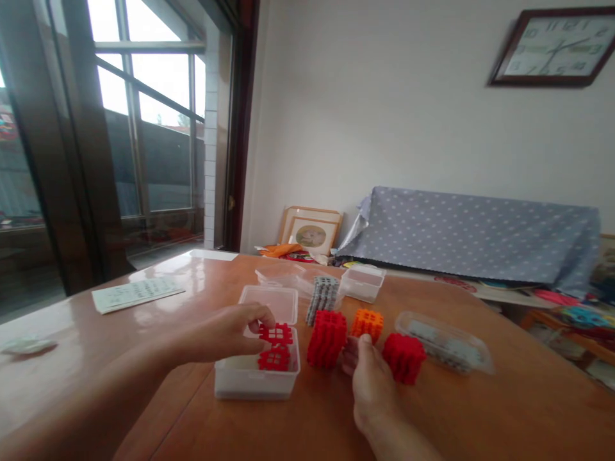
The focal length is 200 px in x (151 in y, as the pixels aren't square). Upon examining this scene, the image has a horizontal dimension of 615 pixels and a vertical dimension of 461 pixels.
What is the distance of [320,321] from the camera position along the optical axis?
1.163 feet

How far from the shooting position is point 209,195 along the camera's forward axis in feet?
5.271

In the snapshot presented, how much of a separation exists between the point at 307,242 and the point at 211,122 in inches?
52.30

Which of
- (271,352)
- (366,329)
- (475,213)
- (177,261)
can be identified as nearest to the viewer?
(271,352)

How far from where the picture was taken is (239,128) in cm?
134.7

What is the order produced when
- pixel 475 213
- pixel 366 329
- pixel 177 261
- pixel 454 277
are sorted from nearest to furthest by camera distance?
pixel 366 329
pixel 177 261
pixel 475 213
pixel 454 277

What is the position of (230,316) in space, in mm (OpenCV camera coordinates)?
(-104, 154, 262)

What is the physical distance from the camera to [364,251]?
1.532 meters

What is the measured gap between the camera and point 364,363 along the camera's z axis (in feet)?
0.953

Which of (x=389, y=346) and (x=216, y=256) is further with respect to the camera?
(x=216, y=256)

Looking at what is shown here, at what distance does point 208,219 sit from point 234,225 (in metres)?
0.263

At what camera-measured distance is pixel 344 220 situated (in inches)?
68.69

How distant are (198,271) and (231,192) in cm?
94.5

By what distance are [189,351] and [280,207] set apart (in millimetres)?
1643

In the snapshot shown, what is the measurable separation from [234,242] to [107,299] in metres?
1.175

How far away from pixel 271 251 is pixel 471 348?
4.386 feet

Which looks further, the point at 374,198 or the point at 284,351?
the point at 374,198

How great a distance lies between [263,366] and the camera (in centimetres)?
33.2

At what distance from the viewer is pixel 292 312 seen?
1.358ft

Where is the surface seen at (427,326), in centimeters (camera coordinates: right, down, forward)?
(28.0, 29.9, 47.9)

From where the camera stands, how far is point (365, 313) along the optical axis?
450 millimetres

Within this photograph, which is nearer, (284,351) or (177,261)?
(284,351)

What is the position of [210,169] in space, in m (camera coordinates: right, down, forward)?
(-0.709, -0.590, 1.489)
